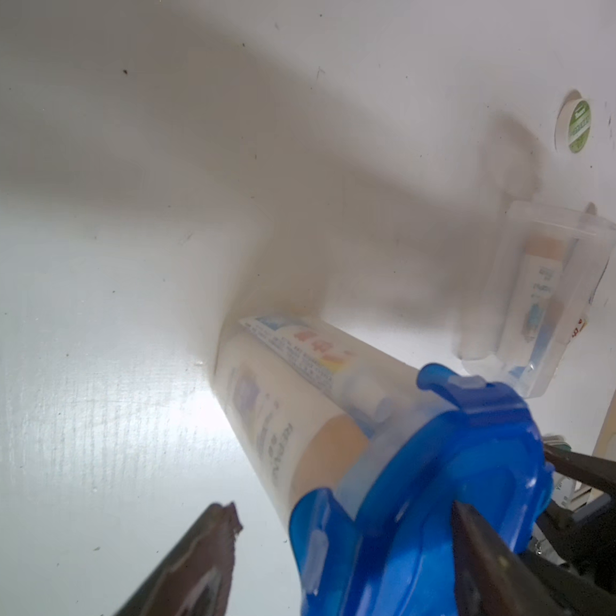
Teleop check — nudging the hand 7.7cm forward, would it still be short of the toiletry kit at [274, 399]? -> no
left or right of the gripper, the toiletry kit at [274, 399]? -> left
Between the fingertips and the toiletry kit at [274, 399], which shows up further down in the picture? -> the fingertips
